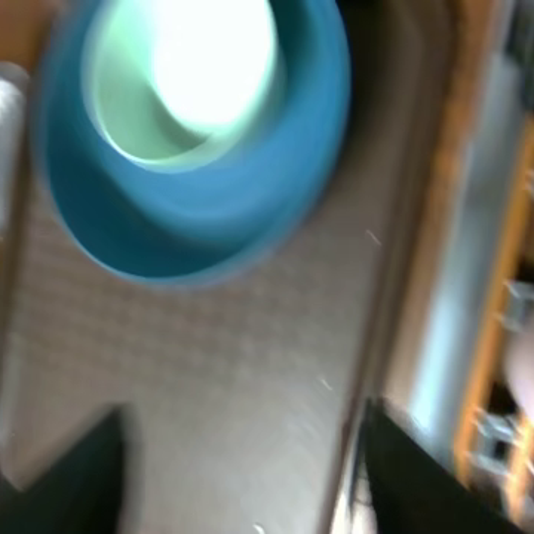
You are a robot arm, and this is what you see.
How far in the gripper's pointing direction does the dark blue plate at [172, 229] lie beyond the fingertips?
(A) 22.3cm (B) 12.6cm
(A) 22.3cm
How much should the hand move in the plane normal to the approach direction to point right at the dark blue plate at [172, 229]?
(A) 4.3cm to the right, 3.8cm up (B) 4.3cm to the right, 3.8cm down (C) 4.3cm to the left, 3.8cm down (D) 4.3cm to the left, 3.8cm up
(C) 4.3cm to the left, 3.8cm down
